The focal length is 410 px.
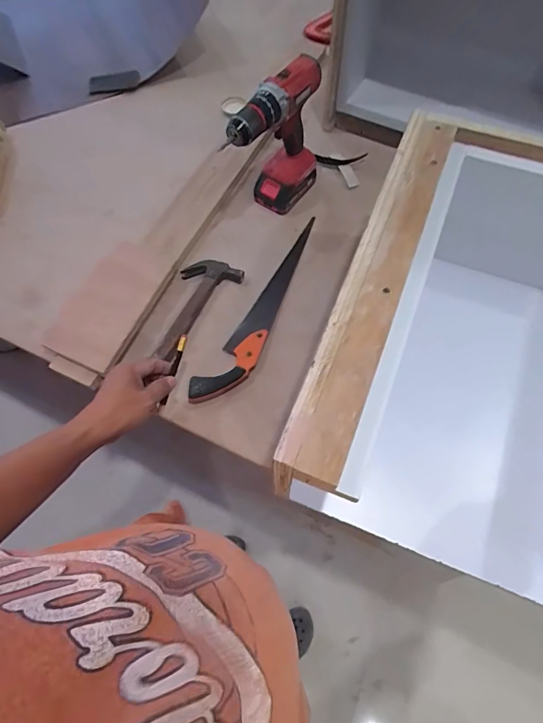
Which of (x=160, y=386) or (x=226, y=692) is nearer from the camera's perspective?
(x=226, y=692)

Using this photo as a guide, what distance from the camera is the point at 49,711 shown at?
0.613ft

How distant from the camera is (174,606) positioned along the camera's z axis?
0.922 ft

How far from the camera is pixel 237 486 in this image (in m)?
1.310

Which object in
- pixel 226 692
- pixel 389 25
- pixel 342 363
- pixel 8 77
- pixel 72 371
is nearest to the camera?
pixel 226 692

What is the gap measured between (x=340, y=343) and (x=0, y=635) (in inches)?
12.46

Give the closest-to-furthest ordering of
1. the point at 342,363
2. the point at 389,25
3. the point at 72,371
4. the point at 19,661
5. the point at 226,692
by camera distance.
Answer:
the point at 19,661 → the point at 226,692 → the point at 342,363 → the point at 72,371 → the point at 389,25

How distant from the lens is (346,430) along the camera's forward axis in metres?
0.363

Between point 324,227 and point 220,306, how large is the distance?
24.9cm

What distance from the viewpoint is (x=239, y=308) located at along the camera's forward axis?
0.697 meters

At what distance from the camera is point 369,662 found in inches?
45.68

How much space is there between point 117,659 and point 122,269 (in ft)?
2.027

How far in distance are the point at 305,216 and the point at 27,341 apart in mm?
533

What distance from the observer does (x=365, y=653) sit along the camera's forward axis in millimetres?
1126

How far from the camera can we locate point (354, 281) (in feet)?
1.390

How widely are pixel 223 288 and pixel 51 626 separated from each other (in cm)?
55.8

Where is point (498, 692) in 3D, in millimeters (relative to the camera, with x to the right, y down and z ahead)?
(581, 847, 1059)

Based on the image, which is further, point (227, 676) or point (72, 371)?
point (72, 371)

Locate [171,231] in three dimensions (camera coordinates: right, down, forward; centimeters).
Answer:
(-18.0, -23.5, 74.6)

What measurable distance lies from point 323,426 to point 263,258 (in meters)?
0.435

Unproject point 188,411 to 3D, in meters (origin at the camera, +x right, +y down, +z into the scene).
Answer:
(-0.125, 0.074, 0.621)

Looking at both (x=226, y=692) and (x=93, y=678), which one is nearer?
(x=93, y=678)

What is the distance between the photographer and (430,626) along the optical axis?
1168 mm
